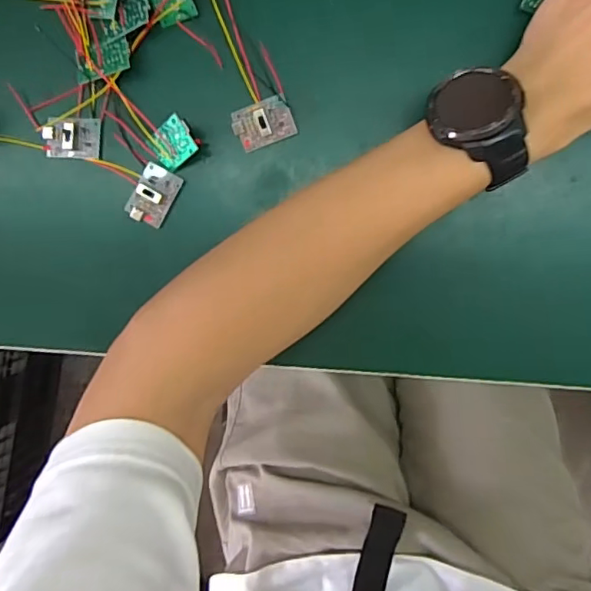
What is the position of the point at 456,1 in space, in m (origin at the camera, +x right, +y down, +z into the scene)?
(0.098, -0.179, 0.312)

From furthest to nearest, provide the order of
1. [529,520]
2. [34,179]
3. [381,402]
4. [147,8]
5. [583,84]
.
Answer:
[381,402], [529,520], [34,179], [147,8], [583,84]

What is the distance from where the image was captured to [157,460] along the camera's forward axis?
264 mm

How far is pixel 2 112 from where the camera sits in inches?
15.34

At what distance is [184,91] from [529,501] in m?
0.40

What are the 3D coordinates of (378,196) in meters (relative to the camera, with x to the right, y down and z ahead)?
(0.042, -0.051, 0.274)

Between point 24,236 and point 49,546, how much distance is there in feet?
0.69

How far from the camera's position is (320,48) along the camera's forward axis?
0.33m

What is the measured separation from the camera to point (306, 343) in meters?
0.32

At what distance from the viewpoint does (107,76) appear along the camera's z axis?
32.5 centimetres

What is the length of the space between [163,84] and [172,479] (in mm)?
231

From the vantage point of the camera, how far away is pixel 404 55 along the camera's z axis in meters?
0.33

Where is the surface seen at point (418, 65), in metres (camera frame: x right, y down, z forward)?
(0.076, -0.143, 0.326)

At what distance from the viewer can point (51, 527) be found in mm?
244

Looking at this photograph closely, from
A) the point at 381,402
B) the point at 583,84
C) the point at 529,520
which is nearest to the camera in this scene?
the point at 583,84

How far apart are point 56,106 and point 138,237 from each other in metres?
0.11

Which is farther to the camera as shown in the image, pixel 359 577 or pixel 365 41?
pixel 359 577

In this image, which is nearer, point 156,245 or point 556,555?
point 156,245

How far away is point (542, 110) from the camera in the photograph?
0.28m

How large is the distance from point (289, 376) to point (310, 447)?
63mm

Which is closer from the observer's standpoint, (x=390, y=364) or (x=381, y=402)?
(x=390, y=364)

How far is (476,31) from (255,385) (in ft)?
1.18

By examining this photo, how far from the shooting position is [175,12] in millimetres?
330
